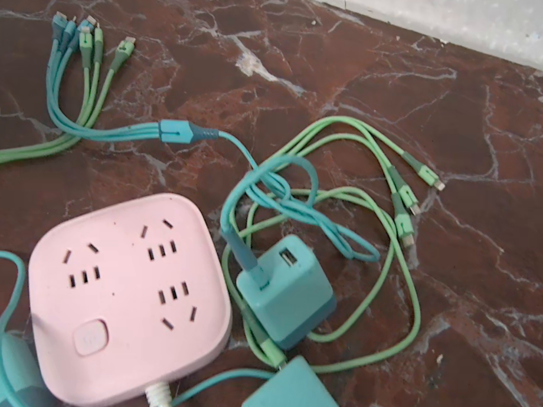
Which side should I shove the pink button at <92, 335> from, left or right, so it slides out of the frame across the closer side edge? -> right
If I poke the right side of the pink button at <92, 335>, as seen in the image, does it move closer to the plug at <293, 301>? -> no
